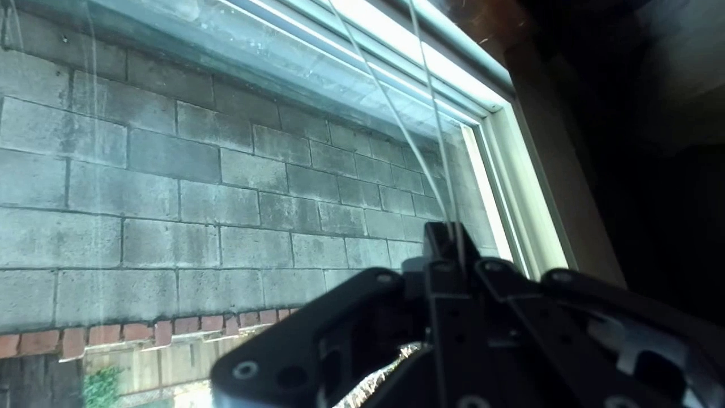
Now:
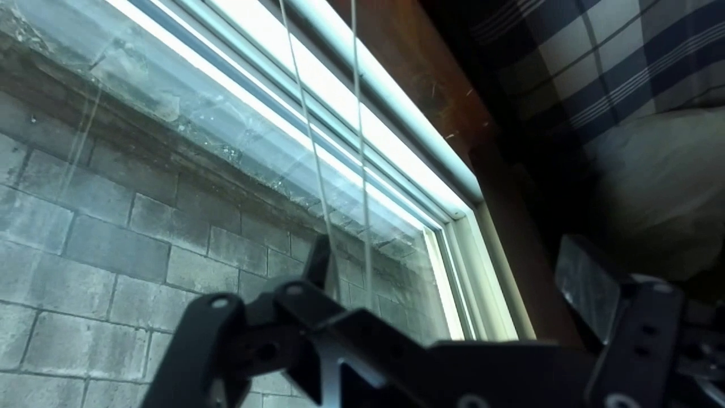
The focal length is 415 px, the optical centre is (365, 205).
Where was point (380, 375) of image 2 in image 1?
on the gripper
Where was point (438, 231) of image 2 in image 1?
[475, 126]
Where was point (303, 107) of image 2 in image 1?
[334, 33]
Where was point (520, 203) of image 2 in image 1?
[555, 106]
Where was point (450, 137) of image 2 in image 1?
[483, 42]
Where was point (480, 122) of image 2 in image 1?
[514, 22]
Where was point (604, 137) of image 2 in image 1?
[659, 1]
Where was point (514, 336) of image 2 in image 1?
[550, 224]
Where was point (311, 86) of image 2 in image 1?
[339, 9]
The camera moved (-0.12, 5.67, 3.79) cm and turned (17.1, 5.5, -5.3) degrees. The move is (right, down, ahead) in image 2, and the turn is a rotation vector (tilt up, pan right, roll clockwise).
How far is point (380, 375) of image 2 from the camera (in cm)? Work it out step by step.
Same point in image 1: it moves with the camera, so can't triangulate
Estimated depth ≈ 7.9 cm
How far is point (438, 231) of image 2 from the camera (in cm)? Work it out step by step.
Same point in image 1: (475, 126)
Lens distortion: small
Corrected for the turn = (475, 126) rotated by (-17.1, -5.5, 5.3) degrees = (433, 260)
Parallax in y = 260 − 231 = 29 px
Pixels from centre = 260 − 205 = 55 px
Depth = (focal length × move down − pixels from centre × move ahead) ÷ parallax = (415 × 5.67 − 55 × 3.79) ÷ 29 = (2353.05 − 208.45) ÷ 29 = 2144.6 ÷ 29 = 74.0 cm
